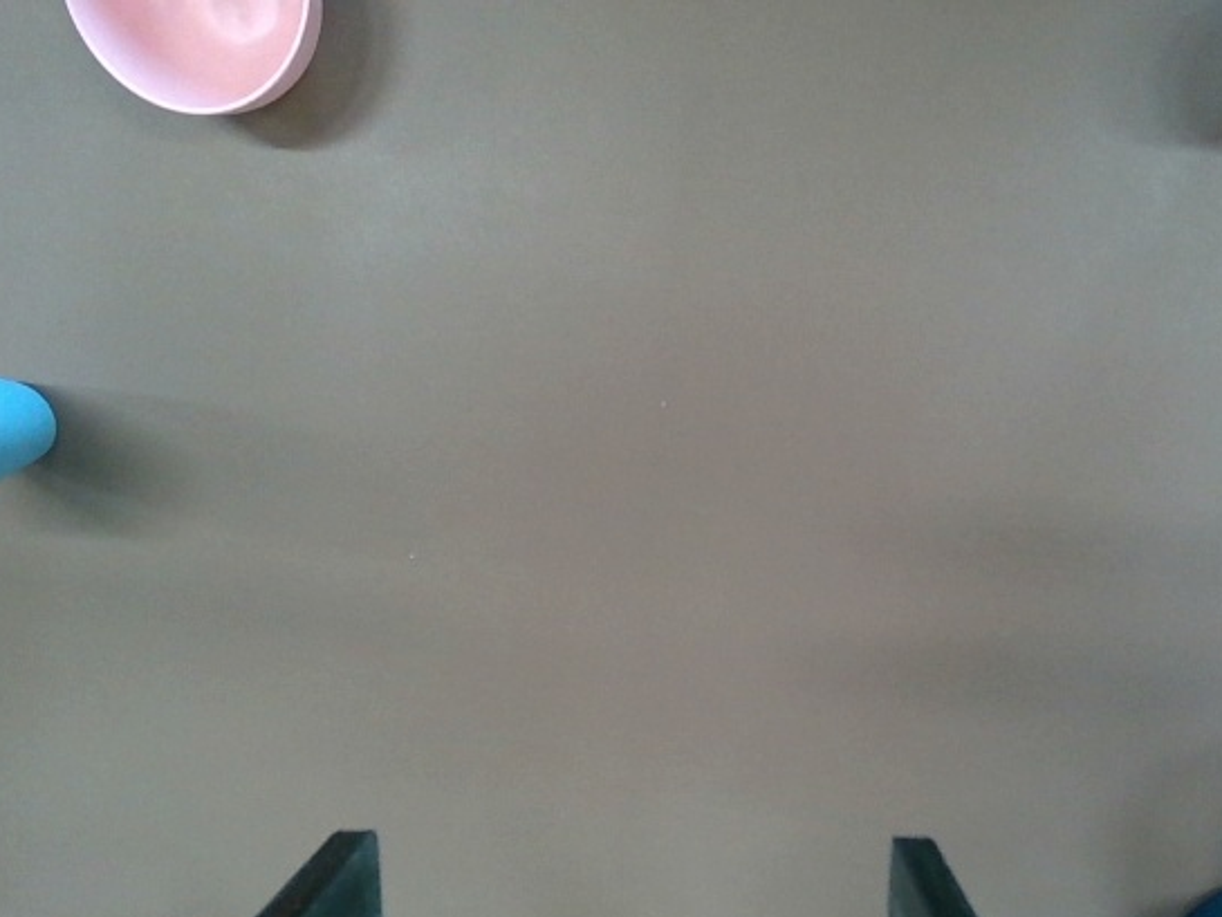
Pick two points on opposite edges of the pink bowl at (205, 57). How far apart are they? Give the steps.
Real size ≈ 11.2 cm
Opposite edges: (97, 57), (310, 57)
Size in the image = 310 − 97 = 213 px
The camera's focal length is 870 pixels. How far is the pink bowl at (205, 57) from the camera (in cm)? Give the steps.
Depth = focal length × real size ÷ size in the image = 870 × 11.2 ÷ 213 = 45.7 cm
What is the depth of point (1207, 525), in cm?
56.2
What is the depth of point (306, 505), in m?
0.59
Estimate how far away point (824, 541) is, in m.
0.58
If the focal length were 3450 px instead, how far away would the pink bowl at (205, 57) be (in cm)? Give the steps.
Depth = focal length × real size ÷ size in the image = 3450 × 11.2 ÷ 213 = 181.4 cm
